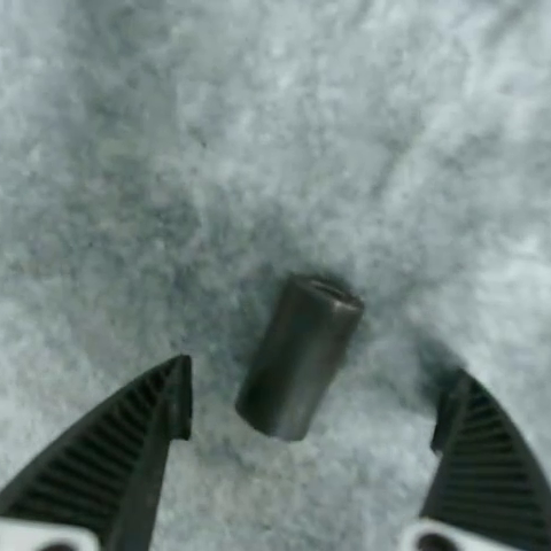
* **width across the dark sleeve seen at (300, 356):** 0.7 in
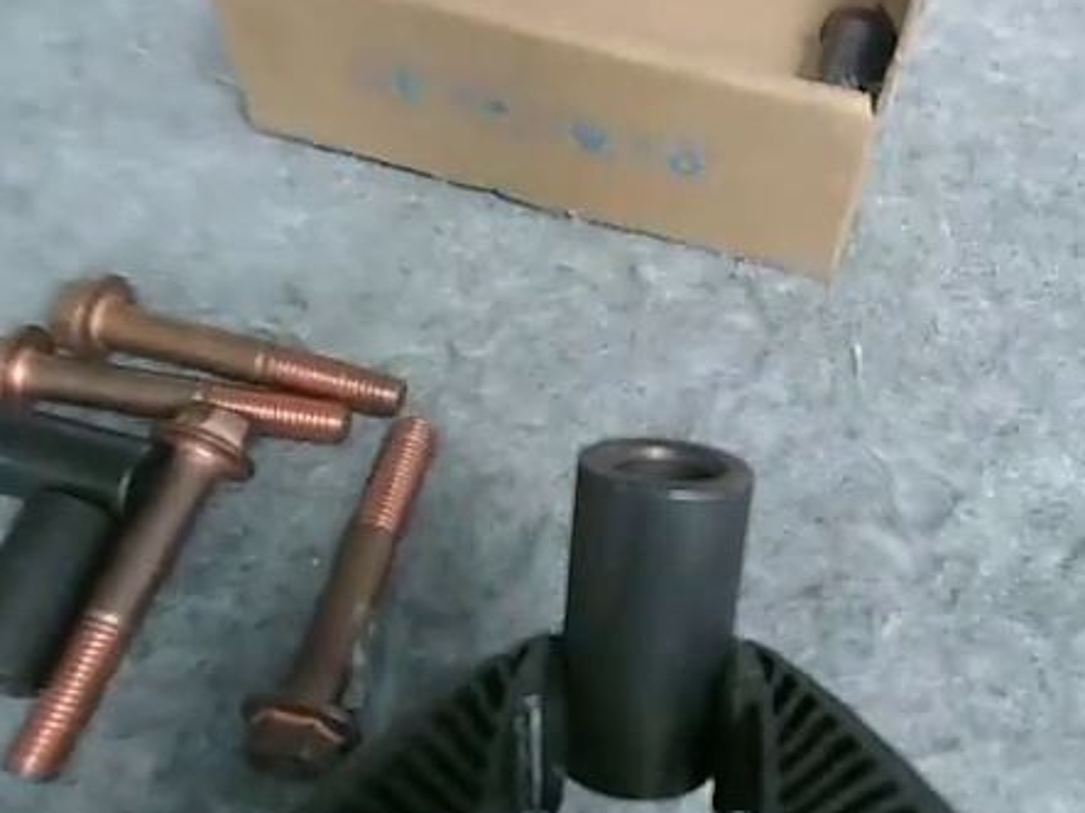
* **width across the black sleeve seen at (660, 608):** 0.7 in
